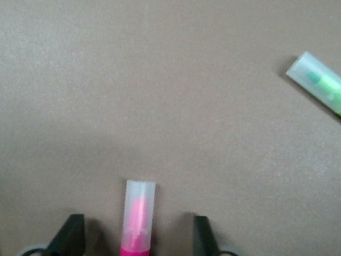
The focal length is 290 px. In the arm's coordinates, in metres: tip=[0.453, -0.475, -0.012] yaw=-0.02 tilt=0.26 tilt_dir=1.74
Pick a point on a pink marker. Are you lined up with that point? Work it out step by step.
Pink marker: pixel (138, 250)
Spot straight below the gripper: (138, 242)
Gap right in the image ≈ 0.003 m
Gap up in the image ≈ -0.001 m
Image right, in the arm's axes = (cos(yaw), sin(yaw)) = (cos(-0.02), sin(-0.02)) = (1.000, -0.020)
Image up, in the arm's axes = (-sin(yaw), cos(yaw)) = (0.020, 1.000)
Move = gap right × image right + gap up × image up = 0.003 × (1.000, -0.020) + (-0.001) × (0.020, 1.000) = (0.003, -0.001) m
New position = tip + move = (0.453, -0.475) + (0.003, -0.001) = (0.456, -0.476) m
Distance to move = √(0.003² + (-0.001)²) = 0.003 m
Lined up (within 0.02 m)? 0.003 < 0.02, so yes
